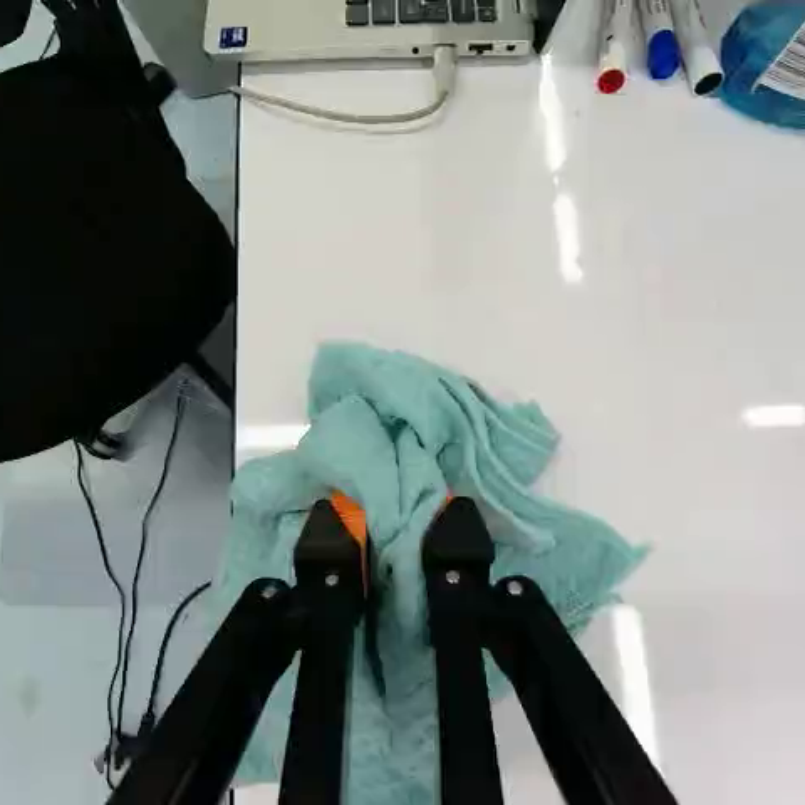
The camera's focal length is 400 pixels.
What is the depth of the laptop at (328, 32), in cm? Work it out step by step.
True size ≈ 21.9 cm
Endpoints: (203, 32), (534, 32)
Size in pixels = 534 - 203 = 331 px
Distance = focal length * true size / size in pixels = 400 * 21.9 / 331 = 26.5 cm
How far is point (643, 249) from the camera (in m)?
0.239
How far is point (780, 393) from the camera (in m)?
0.220
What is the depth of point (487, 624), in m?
0.118
